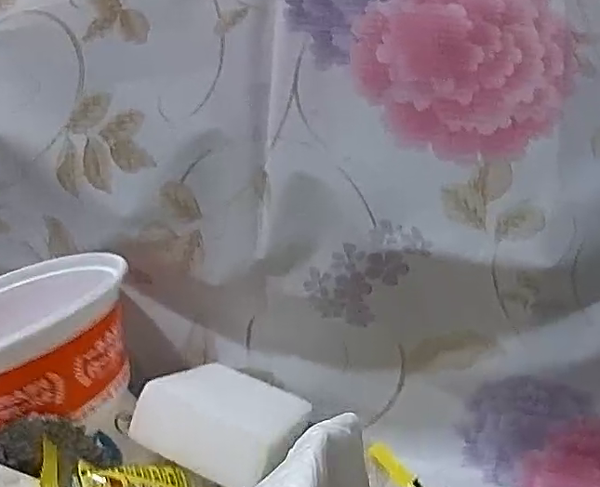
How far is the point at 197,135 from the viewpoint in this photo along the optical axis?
0.977ft

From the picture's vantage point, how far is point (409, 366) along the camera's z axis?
0.316 meters

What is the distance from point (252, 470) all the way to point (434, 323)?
12.6cm

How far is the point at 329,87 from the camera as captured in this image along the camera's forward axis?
0.281 metres

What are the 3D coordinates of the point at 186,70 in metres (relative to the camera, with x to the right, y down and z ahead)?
(-0.059, -0.094, 0.293)

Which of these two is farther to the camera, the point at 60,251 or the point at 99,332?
the point at 60,251

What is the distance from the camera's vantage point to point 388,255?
0.289 meters

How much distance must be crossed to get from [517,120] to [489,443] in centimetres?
19.0

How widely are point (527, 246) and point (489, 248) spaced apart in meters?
0.019

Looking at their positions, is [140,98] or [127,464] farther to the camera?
[140,98]

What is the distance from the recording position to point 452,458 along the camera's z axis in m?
0.321

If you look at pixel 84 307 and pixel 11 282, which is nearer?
pixel 84 307

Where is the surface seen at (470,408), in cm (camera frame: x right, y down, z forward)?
(10.0, 9.3, 31.4)

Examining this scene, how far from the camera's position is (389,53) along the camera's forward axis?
27.2cm

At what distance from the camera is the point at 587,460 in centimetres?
29.5

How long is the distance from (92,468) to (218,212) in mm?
147

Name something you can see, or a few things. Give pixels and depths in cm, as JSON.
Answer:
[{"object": "cloth", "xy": [397, 217], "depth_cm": 28.3}, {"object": "white foam block", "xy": [220, 424], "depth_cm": 24.5}, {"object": "dark scrubber", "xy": [6, 452], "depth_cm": 22.5}]

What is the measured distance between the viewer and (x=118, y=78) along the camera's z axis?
0.300 m
